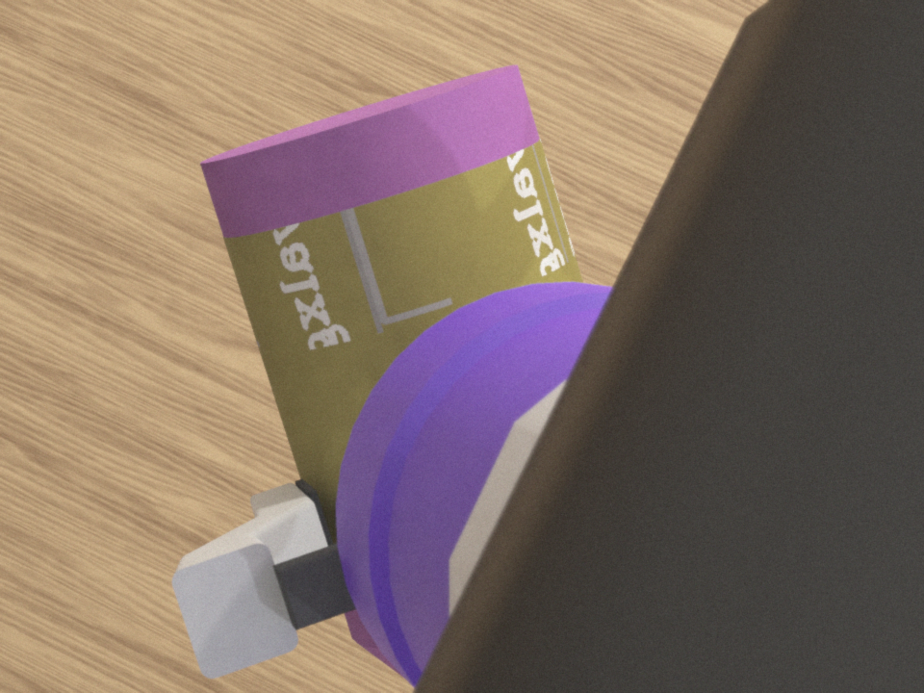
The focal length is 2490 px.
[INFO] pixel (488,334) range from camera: 15.1in
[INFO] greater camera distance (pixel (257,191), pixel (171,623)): pixel (171,623)
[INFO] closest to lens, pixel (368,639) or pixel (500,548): pixel (500,548)
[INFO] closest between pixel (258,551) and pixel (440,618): pixel (440,618)
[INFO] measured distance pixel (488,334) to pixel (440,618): 2.3in
